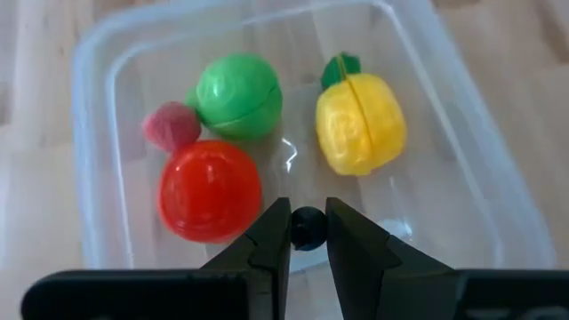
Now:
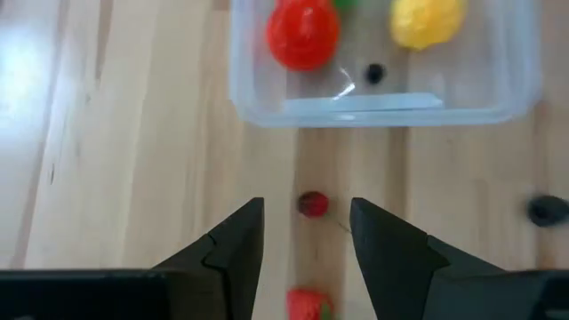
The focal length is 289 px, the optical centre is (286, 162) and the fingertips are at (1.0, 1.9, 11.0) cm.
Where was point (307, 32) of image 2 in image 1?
[214, 199]
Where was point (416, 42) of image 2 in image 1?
[358, 171]
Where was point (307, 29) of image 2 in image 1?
[213, 195]
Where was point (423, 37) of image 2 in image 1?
[366, 165]
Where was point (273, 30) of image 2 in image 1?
[165, 204]
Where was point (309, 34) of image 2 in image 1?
[219, 199]
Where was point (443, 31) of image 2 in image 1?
[388, 154]
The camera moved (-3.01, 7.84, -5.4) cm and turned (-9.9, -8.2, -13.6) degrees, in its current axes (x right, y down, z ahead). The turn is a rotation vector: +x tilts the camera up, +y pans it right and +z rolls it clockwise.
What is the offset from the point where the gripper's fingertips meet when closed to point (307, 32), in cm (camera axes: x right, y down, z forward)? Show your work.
Same point in image 1: (214, 199)
Lens distortion: small
Without the rotation = (214, 199) rotated by (9.9, 8.2, 13.6) degrees = (256, 136)
Disparity in y = 136 - 32 = 104 px
Pixels from centre = 136 - 162 = -26 px
Depth = (focal length * move down - pixels from centre * move ahead) / disparity = (289 * 7.84 - (-26) * (-5.4)) / 104 = (2265.76 - 140.4) / 104 = 2125.36 / 104 = 20.4 cm
Right of the camera = (x - centre x) * depth / focal length = (307 - 286) * 20.4 / 289 = 1.5 cm
Down from the camera = (y - centre y) * depth / focal length = (32 - 162) * 20.4 / 289 = -9.2 cm
Offset = (right, down, depth) - fingertips = (1.5, -9.2, 20.4) - (1.0, 1.9, 11.0) = (0.5, -11.1, 9.4) cm
Would the fingertips close on that exact spot? no
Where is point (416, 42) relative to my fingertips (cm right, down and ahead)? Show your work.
Same point in image 1: (358, 171)
Lens distortion: small
Without the rotation = (358, 171) rotated by (9.9, 8.2, 13.6) degrees = (406, 143)
Disparity in y = 143 - 42 = 101 px
Pixels from centre = 143 - 162 = -19 px
Depth = (focal length * move down - pixels from centre * move ahead) / disparity = (289 * 7.84 - (-19) * (-5.4)) / 101 = (2265.76 - 102.6) / 101 = 2163.16 / 101 = 21.4 cm
Right of the camera ~ 9.8 cm
Down from the camera ~ -9.1 cm
Offset = (right, down, depth) - fingertips = (9.8, -9.1, 21.4) - (1.0, 1.9, 11.0) = (8.8, -11.0, 10.4) cm
Would the fingertips close on that exact spot? no
